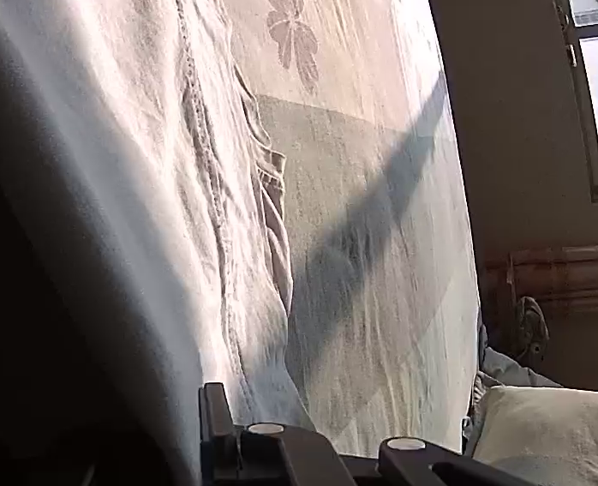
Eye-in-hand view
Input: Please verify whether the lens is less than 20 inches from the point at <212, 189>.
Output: Yep.
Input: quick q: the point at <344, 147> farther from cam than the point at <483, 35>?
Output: Nope.
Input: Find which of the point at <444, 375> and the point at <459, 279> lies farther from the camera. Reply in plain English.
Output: Of the point at <444, 375> and the point at <459, 279>, the camera is farther from the point at <459, 279>.
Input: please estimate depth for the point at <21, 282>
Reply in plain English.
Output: The point at <21, 282> lies at roughly 6.5 inches from the camera.
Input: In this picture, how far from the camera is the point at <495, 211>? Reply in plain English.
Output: The depth at the point at <495, 211> is 98.2 inches.
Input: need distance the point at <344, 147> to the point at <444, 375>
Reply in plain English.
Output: The distance from the point at <344, 147> to the point at <444, 375> is 18.9 inches.
